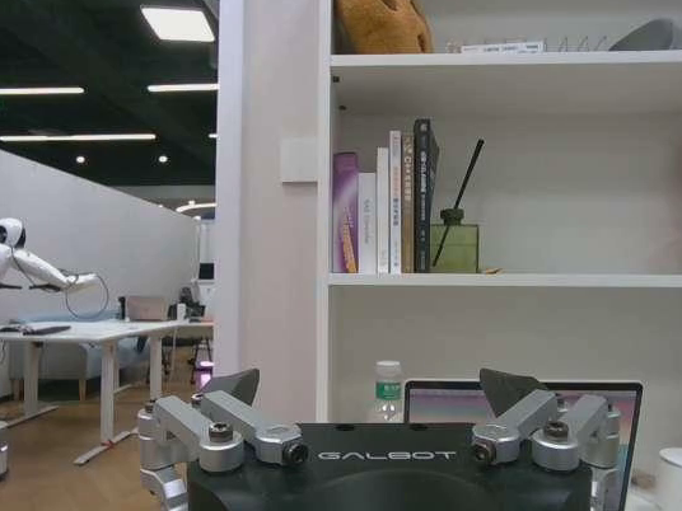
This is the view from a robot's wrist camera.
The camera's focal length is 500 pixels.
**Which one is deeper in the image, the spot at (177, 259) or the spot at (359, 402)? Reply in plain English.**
Between the spot at (359, 402) and the spot at (177, 259), the greater distance from the camera belongs to the spot at (177, 259).

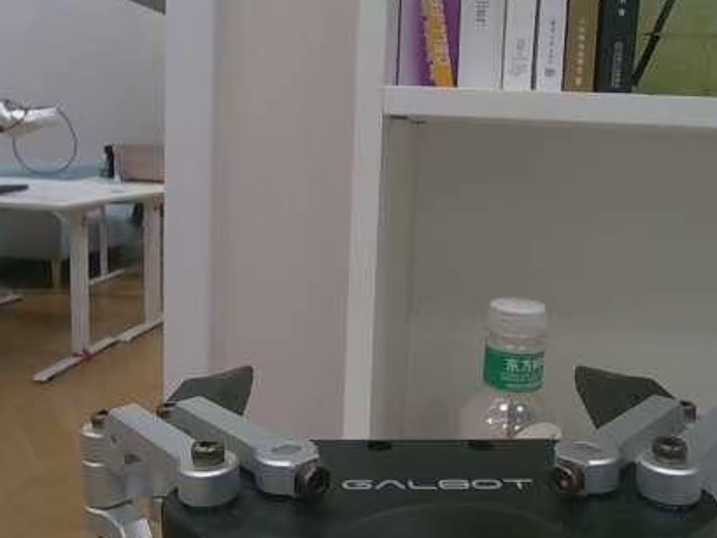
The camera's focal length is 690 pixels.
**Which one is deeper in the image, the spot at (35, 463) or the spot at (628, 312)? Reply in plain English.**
Between the spot at (628, 312) and the spot at (35, 463), the greater distance from the camera belongs to the spot at (35, 463).

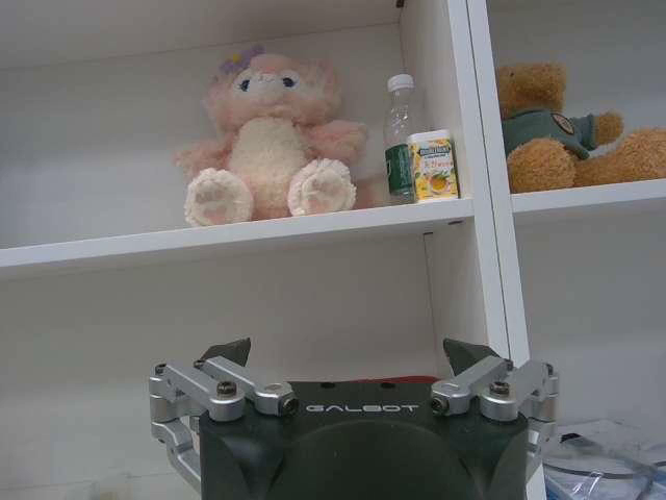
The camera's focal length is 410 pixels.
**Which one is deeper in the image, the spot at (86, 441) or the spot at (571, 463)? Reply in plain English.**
Between the spot at (571, 463) and the spot at (86, 441), the greater distance from the camera belongs to the spot at (86, 441).

